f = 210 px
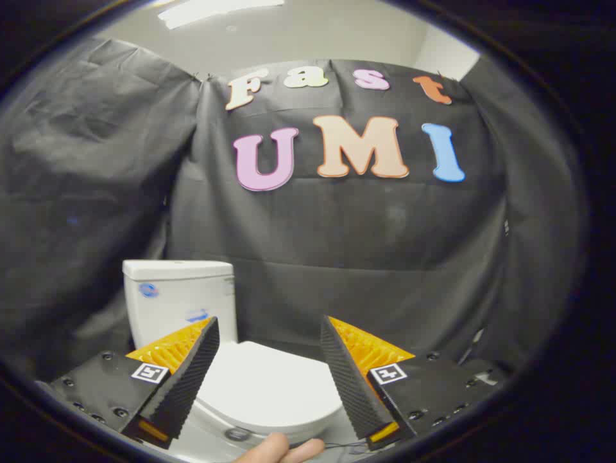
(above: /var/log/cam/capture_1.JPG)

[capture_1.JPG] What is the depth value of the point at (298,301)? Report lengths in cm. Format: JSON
{"result_cm": 74.0}
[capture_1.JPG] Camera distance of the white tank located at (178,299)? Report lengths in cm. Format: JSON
{"result_cm": 41.9}
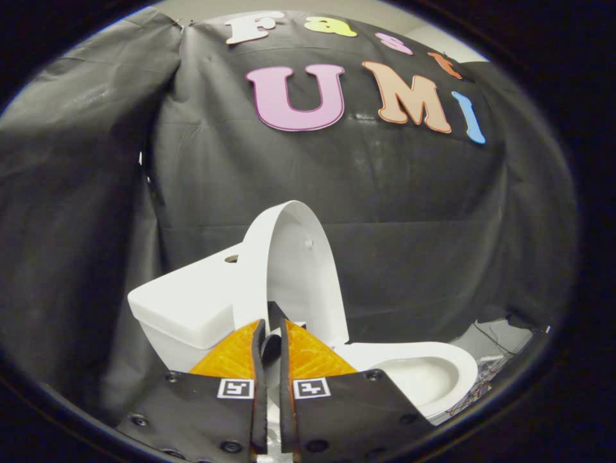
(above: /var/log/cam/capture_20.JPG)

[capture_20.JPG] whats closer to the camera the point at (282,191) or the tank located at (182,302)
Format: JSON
{"result": "tank located at (182,302)"}
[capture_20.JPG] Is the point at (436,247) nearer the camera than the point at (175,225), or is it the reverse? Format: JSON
{"result": "point at (175,225)"}
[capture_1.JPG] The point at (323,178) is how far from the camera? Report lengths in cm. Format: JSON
{"result_cm": 76.4}
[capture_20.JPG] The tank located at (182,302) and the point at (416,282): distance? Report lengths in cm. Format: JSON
{"result_cm": 74.6}
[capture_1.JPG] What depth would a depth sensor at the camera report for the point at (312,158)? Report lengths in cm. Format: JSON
{"result_cm": 76.8}
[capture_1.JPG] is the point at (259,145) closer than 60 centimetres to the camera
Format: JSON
{"result": false}
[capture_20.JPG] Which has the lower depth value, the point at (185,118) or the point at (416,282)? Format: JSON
{"result": "point at (185,118)"}
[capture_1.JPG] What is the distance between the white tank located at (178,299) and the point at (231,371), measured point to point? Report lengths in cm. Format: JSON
{"result_cm": 26.5}
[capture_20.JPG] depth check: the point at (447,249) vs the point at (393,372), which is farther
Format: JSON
{"result": "point at (447,249)"}
